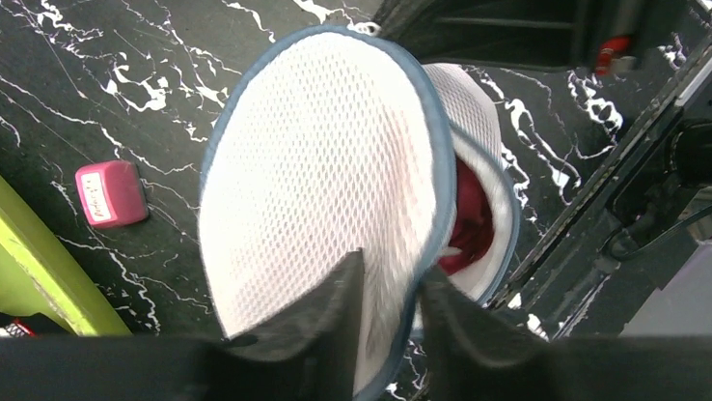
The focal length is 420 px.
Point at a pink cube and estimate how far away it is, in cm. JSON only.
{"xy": [112, 197], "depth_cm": 25.6}
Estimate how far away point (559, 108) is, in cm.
37.7
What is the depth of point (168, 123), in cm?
30.3
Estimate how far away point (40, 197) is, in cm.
28.8
